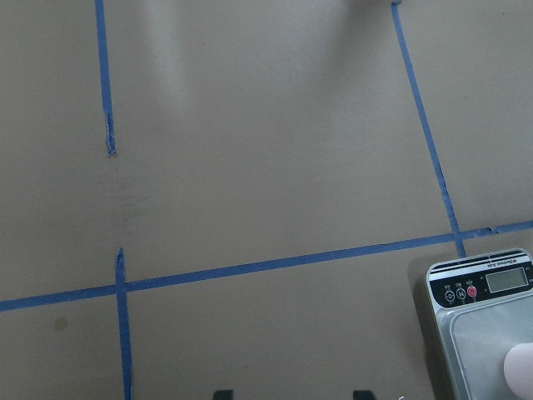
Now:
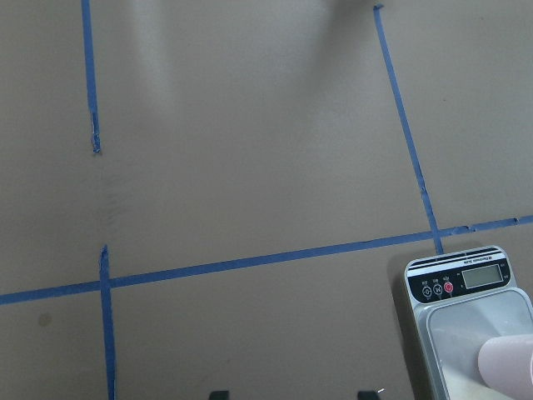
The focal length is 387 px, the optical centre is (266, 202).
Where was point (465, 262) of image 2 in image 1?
[488, 265]
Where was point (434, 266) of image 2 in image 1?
[457, 269]
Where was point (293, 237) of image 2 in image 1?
[311, 240]
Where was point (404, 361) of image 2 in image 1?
[426, 367]
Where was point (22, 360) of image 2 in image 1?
[38, 365]
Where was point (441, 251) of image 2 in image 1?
[463, 254]
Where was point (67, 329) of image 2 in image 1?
[83, 334]
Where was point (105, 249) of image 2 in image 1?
[121, 252]
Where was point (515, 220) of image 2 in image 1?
out of view
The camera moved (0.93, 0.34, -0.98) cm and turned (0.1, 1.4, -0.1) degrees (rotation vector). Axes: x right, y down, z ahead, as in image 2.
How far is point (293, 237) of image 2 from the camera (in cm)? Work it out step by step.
In image 1: (311, 240)
Lens distortion: small
Corrected for the turn = (311, 240) rotated by (-0.1, -1.4, 0.1) degrees = (301, 241)
Shift in x = 301 - 293 = 8 px, too small to triangulate
Depth ≈ 46.1 cm
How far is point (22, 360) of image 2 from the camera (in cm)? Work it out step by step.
In image 1: (38, 365)
Lens distortion: small
Corrected for the turn = (38, 365) rotated by (-0.1, -1.4, 0.1) degrees = (25, 368)
Shift in y = 368 - 360 = 8 px, too small to triangulate
Depth ≈ 37.7 cm
